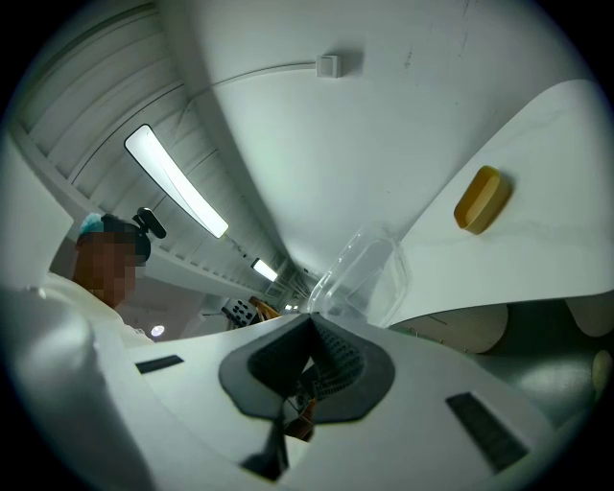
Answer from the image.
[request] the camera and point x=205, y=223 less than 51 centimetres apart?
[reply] No.
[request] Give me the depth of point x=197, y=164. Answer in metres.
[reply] 1.091 metres.
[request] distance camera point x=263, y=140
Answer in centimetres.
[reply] 83.2 centimetres.
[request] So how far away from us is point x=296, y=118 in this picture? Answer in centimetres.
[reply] 59.2 centimetres.
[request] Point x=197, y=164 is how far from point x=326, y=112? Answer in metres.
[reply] 1.299 metres.
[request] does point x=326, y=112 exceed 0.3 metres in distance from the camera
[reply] Yes.
